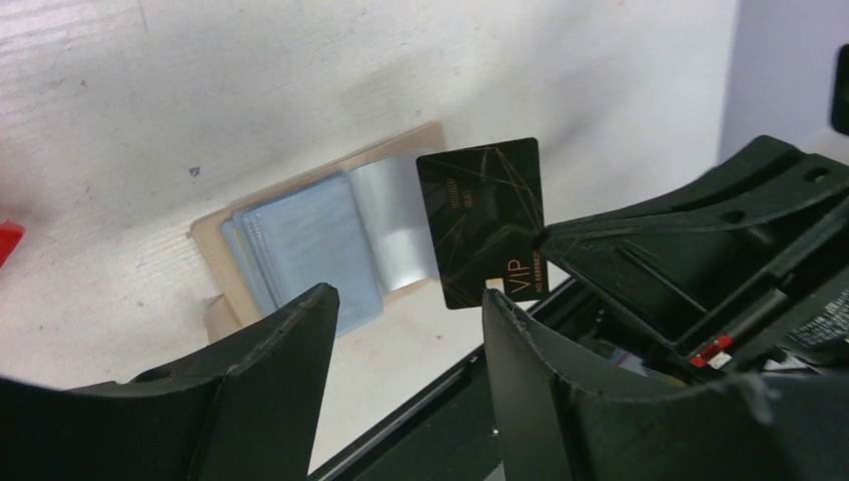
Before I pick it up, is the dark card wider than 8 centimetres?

no

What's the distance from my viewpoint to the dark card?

I'd estimate 20.3 centimetres.

